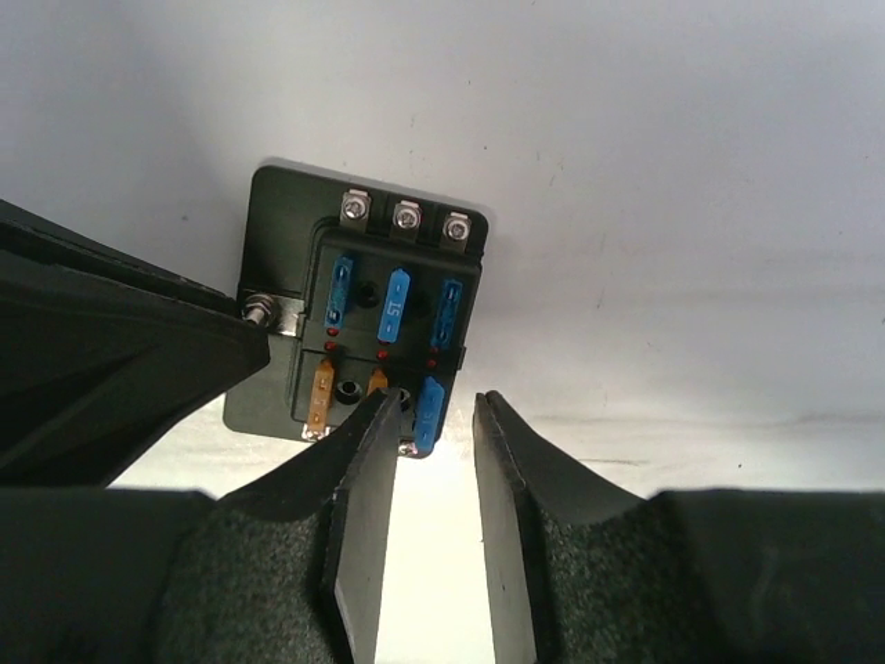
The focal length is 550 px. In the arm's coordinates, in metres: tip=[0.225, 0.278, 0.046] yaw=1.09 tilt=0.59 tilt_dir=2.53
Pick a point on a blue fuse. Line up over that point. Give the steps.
Blue fuse: at (397, 287)
Going straight down, the gripper lands at: (422, 372)
Gap right in the picture: about -0.007 m
Gap up in the picture: about 0.029 m
Picture right, in the arm's axes = (cos(yaw), sin(yaw)) = (cos(1.09), sin(1.09)) = (0.462, 0.887)
Picture up, in the arm's axes = (-sin(yaw), cos(yaw)) = (-0.887, 0.462)
Move = gap right * picture right + gap up * picture up = -0.007 * (0.462, 0.887) + 0.029 * (-0.887, 0.462) = (-0.029, 0.007) m
Goal = tip + move = (0.225, 0.278) + (-0.029, 0.007) = (0.196, 0.285) m
Distance to move = sqrt((-0.029)^2 + 0.007^2) = 0.030 m
Lined up to begin with (within 0.02 m)? 0.030 >= 0.02, so no
